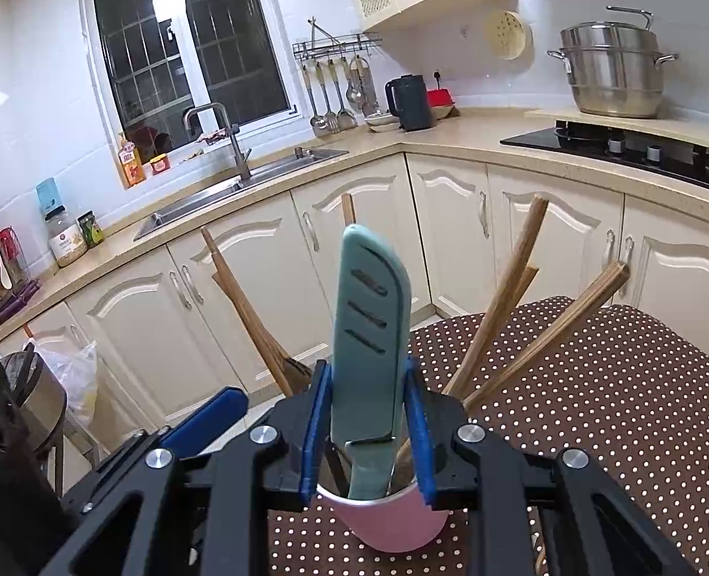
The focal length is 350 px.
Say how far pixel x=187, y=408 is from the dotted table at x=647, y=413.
132.8 cm.
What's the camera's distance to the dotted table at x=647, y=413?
20.9 cm.
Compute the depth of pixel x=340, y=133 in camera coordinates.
153.9 cm.
